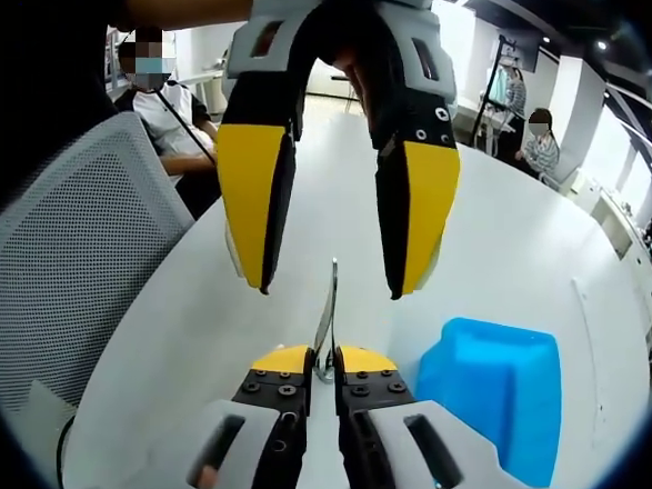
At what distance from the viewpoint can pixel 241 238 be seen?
0.063m

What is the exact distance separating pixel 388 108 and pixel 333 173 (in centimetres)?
27.4

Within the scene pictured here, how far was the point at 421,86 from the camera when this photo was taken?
0.063 m

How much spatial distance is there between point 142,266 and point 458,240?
37.0 cm

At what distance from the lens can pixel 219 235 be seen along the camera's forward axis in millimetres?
232

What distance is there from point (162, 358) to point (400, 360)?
18.6 cm

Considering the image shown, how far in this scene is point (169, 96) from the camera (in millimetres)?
612

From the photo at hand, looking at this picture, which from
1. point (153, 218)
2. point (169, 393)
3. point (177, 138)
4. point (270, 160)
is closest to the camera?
point (270, 160)

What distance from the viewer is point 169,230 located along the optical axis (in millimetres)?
223

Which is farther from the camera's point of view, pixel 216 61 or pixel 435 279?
pixel 216 61

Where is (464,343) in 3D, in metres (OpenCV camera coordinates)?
(0.099, 0.071, 0.135)

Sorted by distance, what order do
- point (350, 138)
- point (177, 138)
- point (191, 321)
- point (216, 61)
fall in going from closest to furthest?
point (191, 321)
point (350, 138)
point (177, 138)
point (216, 61)

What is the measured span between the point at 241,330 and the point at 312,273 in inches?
3.16

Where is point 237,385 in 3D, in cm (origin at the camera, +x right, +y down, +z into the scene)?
(-6.2, 9.9, 13.5)

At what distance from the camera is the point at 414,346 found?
16.7 cm

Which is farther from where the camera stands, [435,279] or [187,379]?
[435,279]

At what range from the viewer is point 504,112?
1240mm

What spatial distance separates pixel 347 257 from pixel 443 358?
133 mm

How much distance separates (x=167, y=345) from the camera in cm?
14.4

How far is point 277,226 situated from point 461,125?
276.0 cm

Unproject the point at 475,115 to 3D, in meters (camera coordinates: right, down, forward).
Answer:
(1.248, -1.071, 1.438)

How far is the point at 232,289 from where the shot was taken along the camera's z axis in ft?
0.621

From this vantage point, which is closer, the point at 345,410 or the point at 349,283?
the point at 345,410
